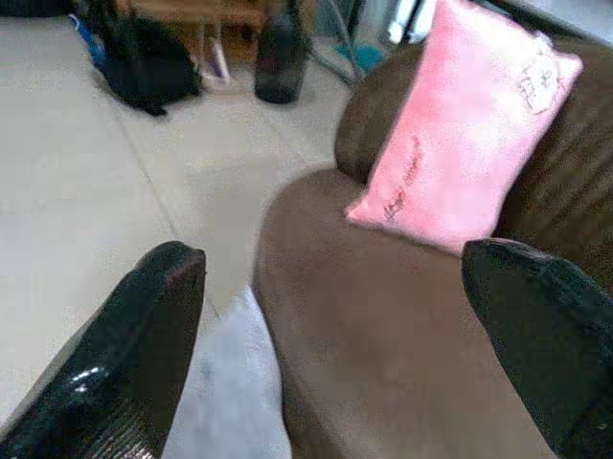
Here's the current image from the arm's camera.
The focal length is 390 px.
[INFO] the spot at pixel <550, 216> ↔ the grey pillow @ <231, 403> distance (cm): 62.0
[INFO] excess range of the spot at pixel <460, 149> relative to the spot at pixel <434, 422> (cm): 12.1
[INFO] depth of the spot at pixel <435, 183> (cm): 62.5
